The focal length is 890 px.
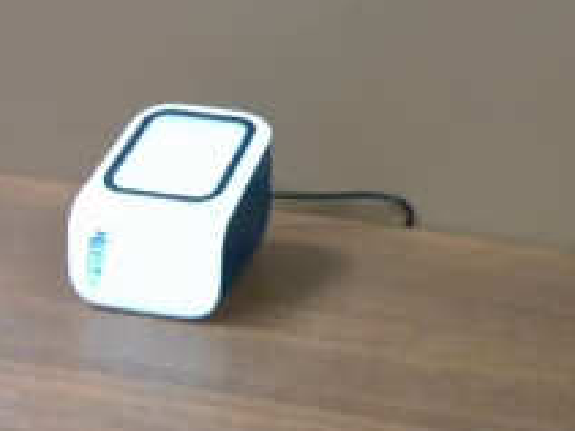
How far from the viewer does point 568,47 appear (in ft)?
1.824

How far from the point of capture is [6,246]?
61.1cm

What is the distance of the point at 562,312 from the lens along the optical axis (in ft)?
1.699

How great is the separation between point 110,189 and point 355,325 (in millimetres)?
156

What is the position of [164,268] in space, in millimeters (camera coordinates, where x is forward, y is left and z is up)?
(510, 64, -30)

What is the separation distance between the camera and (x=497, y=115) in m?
0.590

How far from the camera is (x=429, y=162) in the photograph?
0.619m

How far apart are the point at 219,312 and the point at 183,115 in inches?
5.06

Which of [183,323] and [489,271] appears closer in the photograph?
[183,323]

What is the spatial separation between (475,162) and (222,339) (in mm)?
223

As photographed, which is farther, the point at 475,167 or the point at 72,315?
the point at 475,167

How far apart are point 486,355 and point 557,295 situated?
3.63 inches

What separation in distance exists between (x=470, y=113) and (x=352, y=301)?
0.159 m

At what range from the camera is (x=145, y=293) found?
0.519 metres

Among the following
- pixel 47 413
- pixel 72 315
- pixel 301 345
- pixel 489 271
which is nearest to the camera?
pixel 47 413

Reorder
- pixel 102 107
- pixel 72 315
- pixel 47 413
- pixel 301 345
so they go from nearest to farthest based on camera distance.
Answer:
pixel 47 413
pixel 301 345
pixel 72 315
pixel 102 107

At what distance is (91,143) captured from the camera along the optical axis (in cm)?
70.2

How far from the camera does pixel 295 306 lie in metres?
0.532

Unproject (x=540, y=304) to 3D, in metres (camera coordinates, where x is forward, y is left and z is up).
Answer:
(0.529, -0.156, -0.055)

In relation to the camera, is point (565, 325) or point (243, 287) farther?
point (243, 287)

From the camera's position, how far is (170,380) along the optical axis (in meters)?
0.464

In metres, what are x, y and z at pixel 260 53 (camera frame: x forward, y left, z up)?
(0.630, 0.015, 0.110)

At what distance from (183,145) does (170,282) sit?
89 mm
